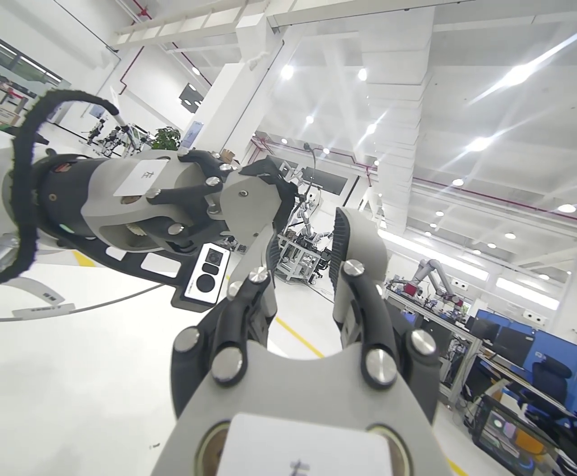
Compute the norm of the vector from point (501, 28) to point (271, 66). Report lengths in metres.
The vector from point (501, 28) to point (271, 66) has a length of 4.18 meters.
Less than 2.1 meters from the camera: is that where point (271, 66) is?
nope
Does point (471, 139) appear closer to the camera than point (255, 268) in this picture?
nope
depth of point (477, 415)
Report lengths in metres.
The camera is separated from point (477, 415) by 2.13 meters.
Tell me the distance between the camera and point (501, 28). Report lengths in metres.
The image puts point (501, 28) at a depth of 2.99 meters.
